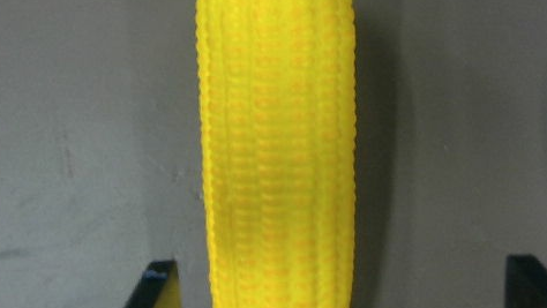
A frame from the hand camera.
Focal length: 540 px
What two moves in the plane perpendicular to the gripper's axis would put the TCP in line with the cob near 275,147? 1.9 centimeters to the left and 3.9 centimeters up should do it.
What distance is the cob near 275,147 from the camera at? Roughly 15.2 centimeters from the viewpoint.
